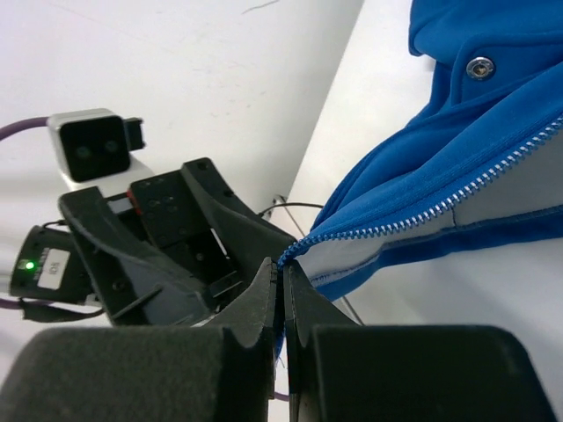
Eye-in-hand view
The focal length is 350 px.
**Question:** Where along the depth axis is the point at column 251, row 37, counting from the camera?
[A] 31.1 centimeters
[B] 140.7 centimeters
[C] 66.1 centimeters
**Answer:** C

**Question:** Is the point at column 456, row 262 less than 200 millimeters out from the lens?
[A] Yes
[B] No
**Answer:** B

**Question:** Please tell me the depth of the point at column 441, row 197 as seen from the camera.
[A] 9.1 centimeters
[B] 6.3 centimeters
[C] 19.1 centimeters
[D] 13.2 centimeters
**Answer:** D

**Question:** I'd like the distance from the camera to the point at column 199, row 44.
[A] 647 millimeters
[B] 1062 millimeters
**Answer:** A

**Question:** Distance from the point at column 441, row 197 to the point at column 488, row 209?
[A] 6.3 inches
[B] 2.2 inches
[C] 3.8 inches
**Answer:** A

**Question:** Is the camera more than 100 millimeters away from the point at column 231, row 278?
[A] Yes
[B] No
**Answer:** A

